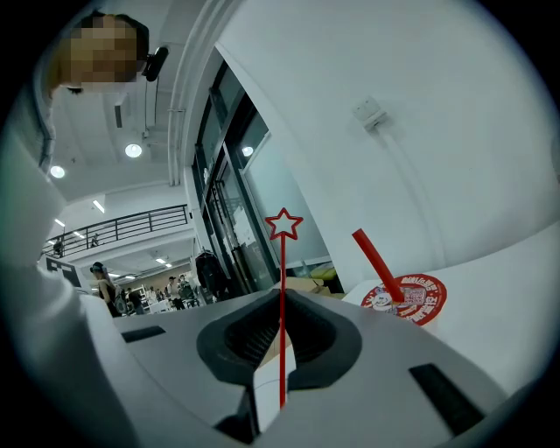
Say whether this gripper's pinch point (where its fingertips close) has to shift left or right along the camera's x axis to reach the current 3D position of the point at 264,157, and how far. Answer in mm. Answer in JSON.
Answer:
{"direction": "left", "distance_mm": 166}

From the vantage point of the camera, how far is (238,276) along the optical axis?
7.546ft

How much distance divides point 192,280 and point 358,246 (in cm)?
463.1

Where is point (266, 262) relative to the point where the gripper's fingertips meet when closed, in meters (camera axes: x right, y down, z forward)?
(-0.164, 0.345, 1.277)

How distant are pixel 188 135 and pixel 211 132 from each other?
1095 millimetres

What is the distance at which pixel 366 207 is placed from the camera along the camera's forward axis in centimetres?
39.2

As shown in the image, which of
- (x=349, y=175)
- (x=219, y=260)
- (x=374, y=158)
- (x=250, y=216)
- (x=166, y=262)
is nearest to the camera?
(x=374, y=158)

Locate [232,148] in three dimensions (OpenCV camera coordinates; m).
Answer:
(-0.692, -1.076, 1.607)

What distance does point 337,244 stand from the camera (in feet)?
1.58

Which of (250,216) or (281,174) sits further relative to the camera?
(250,216)

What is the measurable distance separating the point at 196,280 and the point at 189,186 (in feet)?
9.58

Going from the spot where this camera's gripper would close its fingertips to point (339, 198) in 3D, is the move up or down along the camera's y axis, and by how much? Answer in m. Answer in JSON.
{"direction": "up", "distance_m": 0.154}

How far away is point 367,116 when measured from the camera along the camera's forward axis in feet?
0.95

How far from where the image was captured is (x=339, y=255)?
0.48 metres

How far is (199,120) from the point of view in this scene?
2561mm

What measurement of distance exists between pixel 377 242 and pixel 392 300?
0.35 m

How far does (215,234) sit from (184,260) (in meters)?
2.93

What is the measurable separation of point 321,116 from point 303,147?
143 mm

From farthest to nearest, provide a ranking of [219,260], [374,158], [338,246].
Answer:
1. [219,260]
2. [338,246]
3. [374,158]

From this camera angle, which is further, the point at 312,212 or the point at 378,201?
the point at 312,212

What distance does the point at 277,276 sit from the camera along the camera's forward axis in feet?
4.47

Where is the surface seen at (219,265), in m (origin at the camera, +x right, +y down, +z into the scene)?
(-1.322, 0.829, 2.547)

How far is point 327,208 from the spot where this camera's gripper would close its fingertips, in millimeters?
435

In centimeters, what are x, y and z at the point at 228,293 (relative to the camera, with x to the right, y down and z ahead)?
(-116.9, 147.7, 258.3)

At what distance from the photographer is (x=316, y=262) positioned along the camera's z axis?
1019 mm

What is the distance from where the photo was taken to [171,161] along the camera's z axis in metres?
3.36

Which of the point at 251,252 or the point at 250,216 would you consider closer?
the point at 250,216
